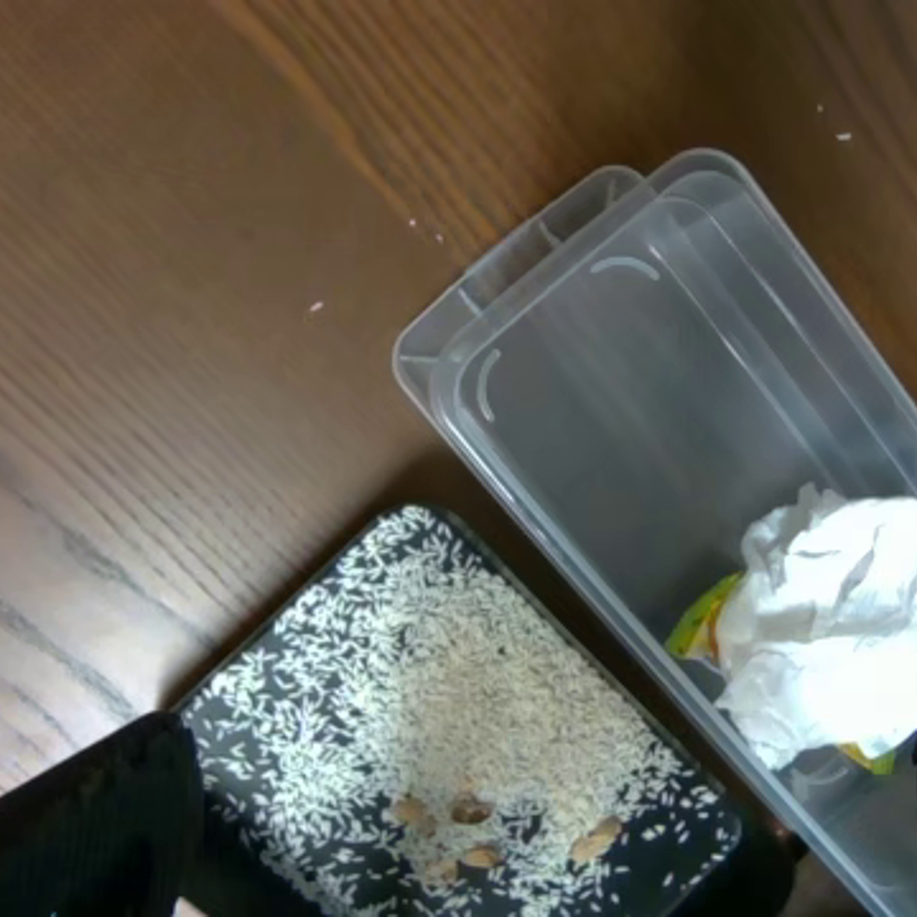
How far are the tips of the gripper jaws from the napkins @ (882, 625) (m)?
Close to 0.290 m.
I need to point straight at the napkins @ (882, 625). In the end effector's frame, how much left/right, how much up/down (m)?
You'd move 0.138 m to the right and 0.143 m down.
